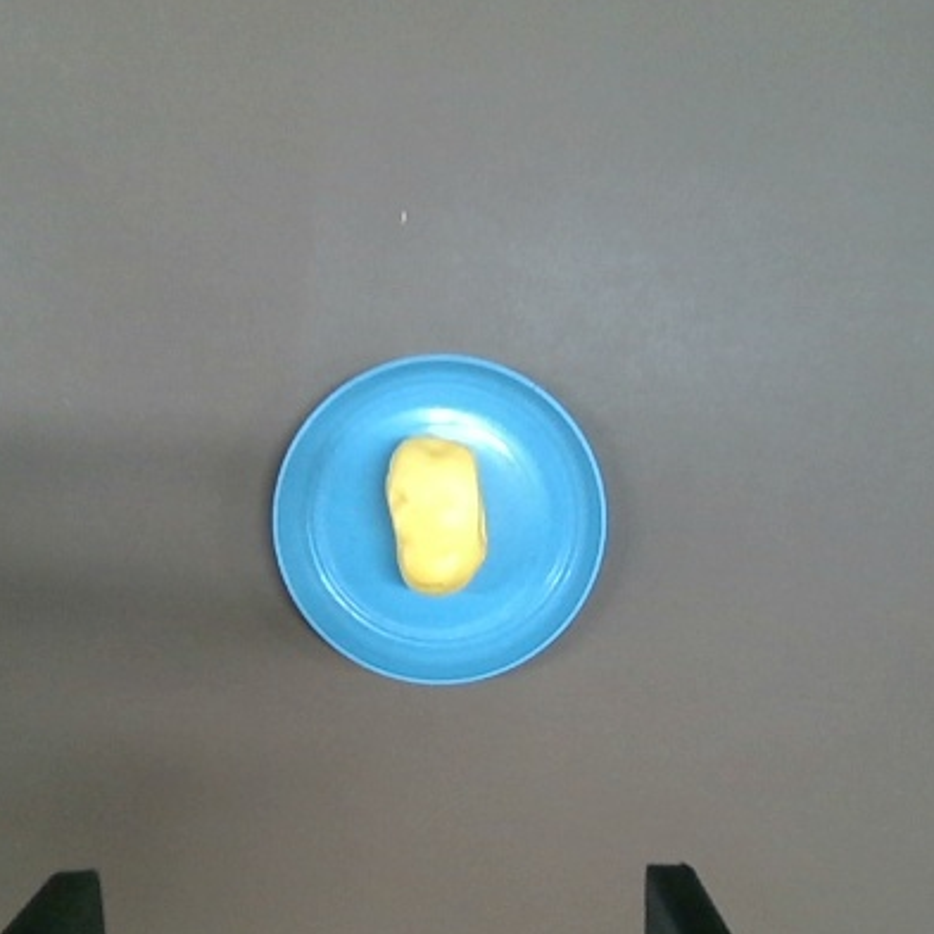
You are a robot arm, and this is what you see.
Measured against the claw, the potato lies right.
Counting only the direction the gripper points, the potato is ahead of the jaw tips by 359 millimetres.
